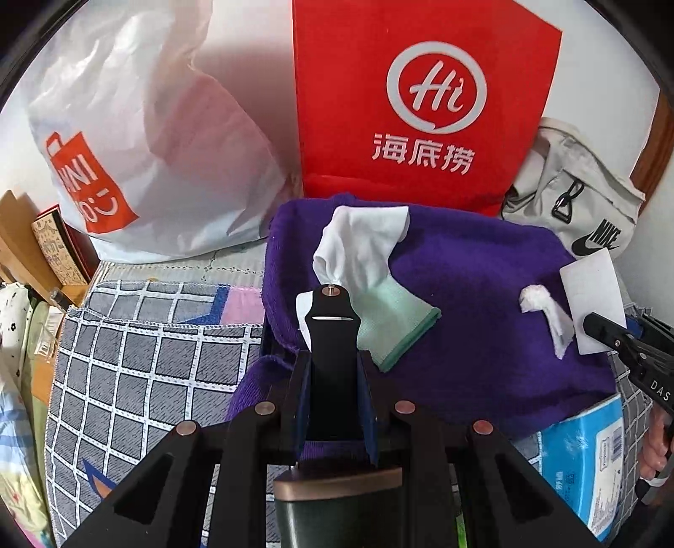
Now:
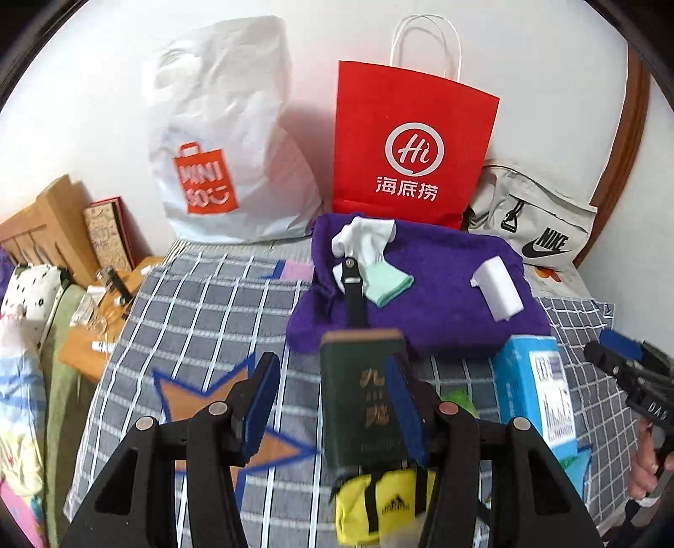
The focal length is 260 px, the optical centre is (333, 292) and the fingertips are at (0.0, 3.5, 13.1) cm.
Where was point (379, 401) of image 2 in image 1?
out of view
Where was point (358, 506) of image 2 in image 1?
out of view
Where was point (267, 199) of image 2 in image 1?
[178, 192]
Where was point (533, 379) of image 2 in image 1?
[594, 471]
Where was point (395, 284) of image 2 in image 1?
[411, 324]
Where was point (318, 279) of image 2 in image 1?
[271, 331]
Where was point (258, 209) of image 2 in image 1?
[171, 210]
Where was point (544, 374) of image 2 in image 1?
[605, 459]
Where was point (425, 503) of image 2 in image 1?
out of view
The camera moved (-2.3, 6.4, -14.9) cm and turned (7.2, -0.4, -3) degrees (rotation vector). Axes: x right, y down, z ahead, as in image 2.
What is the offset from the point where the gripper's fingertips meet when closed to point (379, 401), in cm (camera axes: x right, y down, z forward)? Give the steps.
Match in image 1: out of view, so can't triangulate
Estimated depth ~ 19.2 cm
Right of the camera ~ 3.7 cm
Down from the camera ~ 8.6 cm
Offset = (right, down, depth) - fingertips = (3.7, 8.6, 19.2) - (0.0, 3.5, 13.1) = (3.7, 5.1, 6.1) cm
Between the fingers? no
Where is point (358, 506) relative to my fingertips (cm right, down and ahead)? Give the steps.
Match in image 1: out of view, so can't triangulate
Estimated depth ~ 16.1 cm
Right of the camera ~ 2.2 cm
Down from the camera ~ 17.8 cm
Offset = (right, down, depth) - fingertips = (2.2, 17.8, 16.1) - (0.0, 3.5, 13.1) = (2.2, 14.3, 3.0) cm
Between the fingers? no
